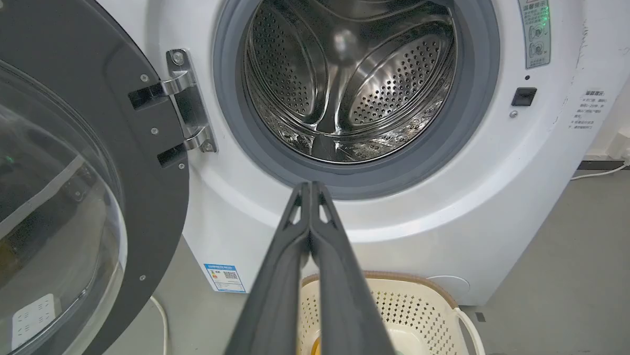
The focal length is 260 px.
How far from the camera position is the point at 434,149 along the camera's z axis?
0.358m

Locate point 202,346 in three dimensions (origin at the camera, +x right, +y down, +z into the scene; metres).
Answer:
(-0.245, 0.367, 0.549)

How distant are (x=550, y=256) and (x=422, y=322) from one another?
1.440 ft

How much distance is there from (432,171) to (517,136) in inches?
4.41

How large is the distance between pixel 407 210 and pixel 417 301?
0.207 metres

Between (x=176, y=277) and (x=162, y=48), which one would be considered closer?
(x=162, y=48)

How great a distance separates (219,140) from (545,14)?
414 mm

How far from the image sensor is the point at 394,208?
417 millimetres

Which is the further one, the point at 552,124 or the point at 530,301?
the point at 530,301

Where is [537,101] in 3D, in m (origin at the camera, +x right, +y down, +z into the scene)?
(0.265, -0.090, 0.293)

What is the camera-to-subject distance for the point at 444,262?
0.458m

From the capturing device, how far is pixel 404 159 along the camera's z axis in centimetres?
40.3

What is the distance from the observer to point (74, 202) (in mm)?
248

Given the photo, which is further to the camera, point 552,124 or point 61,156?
point 552,124

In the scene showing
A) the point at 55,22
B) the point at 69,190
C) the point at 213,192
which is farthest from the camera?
the point at 213,192

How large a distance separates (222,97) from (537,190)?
0.448m

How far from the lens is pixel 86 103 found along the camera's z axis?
0.231m

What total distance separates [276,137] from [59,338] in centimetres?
35.3

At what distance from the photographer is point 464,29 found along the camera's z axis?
262 millimetres

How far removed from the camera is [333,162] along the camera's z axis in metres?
0.476

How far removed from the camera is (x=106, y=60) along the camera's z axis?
0.767 feet

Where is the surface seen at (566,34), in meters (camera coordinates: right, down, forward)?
(0.258, -0.147, 0.244)

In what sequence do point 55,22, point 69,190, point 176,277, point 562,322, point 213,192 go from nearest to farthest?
point 55,22
point 69,190
point 213,192
point 562,322
point 176,277
